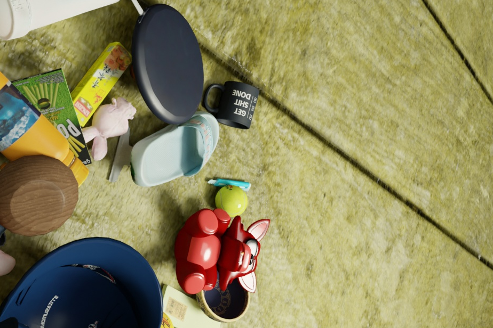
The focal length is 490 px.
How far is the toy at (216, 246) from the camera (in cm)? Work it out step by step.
Edges: (174, 250), (260, 250)
True span parallel to the image plane ≈ 16.4 cm
Span in pixels = 260 − 174 = 86 px
Depth = focal length × true span / span in pixels = 490 × 16.4 / 86 = 93.4 cm
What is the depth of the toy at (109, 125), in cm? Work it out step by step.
Edges: (134, 106), (91, 155)
True span parallel to the image plane ≈ 10.5 cm
Span in pixels = √((134 − 91)² + (155 − 106)²) = 65 px
Depth = focal length × true span / span in pixels = 490 × 10.5 / 65 = 79.2 cm
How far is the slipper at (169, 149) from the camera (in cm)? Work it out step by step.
Edges: (131, 174), (219, 131)
True span parallel to the image plane ≈ 17.2 cm
Span in pixels = √((219 − 131)² + (174 − 131)²) = 98 px
Depth = focal length × true span / span in pixels = 490 × 17.2 / 98 = 86.0 cm
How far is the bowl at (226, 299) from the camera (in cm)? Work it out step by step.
Edges: (196, 299), (249, 299)
True span parallel to the image plane ≈ 10.7 cm
Span in pixels = 249 − 196 = 53 px
Depth = focal length × true span / span in pixels = 490 × 10.7 / 53 = 98.9 cm
